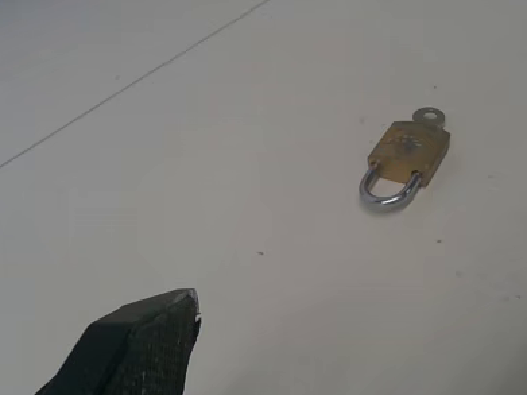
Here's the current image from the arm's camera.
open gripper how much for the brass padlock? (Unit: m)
0.022 m.

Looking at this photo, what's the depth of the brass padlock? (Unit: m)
0.185 m.

